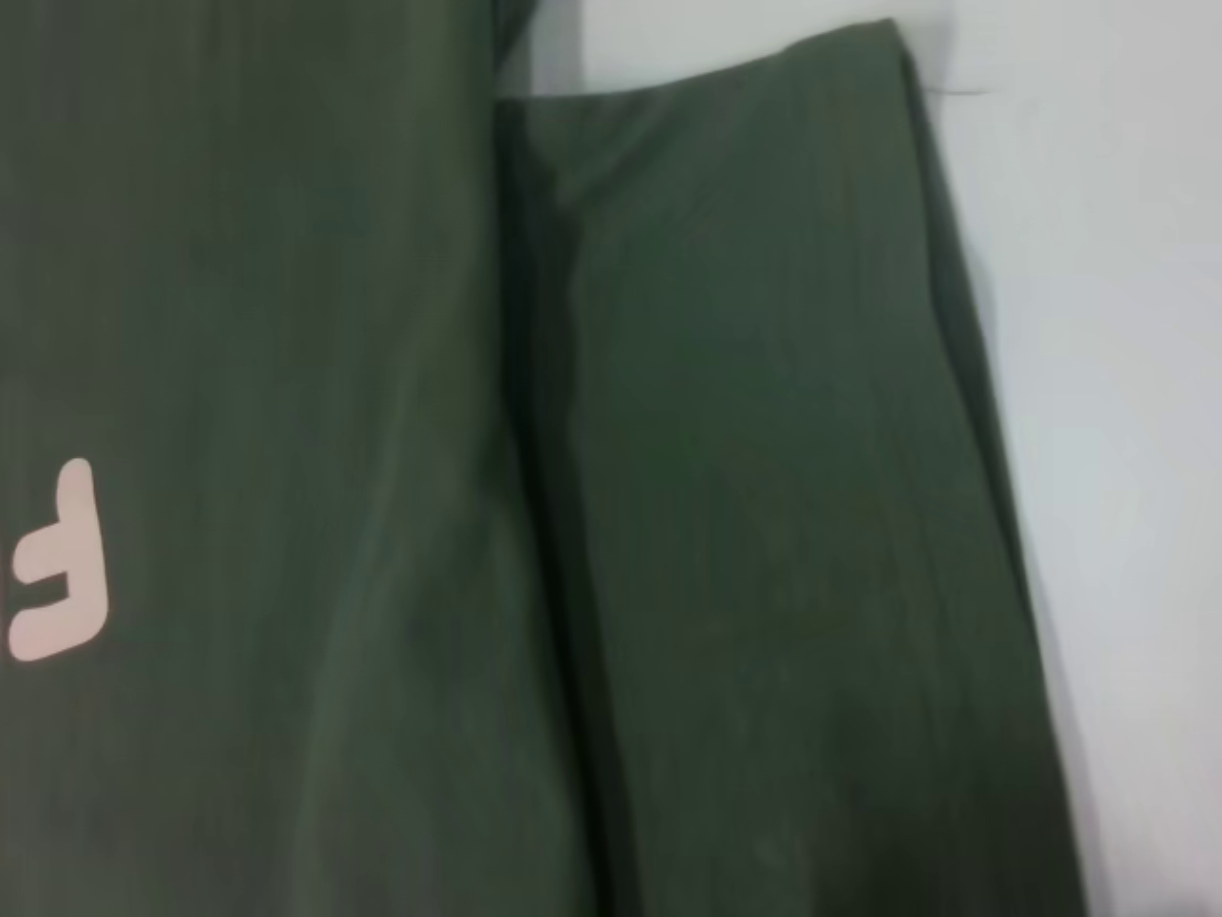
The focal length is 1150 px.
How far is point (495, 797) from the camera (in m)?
0.223
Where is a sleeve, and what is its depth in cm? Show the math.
Position in the image: (764, 480)
Endpoints: (544, 549), (1004, 465)
Apparent size = √((1004 − 544)² + (549 − 465)²) = 468 px
Physical size ≈ 8.9 cm
Depth = focal length × physical size / apparent size = 1150 × 8.9 / 468 = 21.9 cm
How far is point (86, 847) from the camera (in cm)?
27.4
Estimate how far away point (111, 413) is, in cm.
29.0
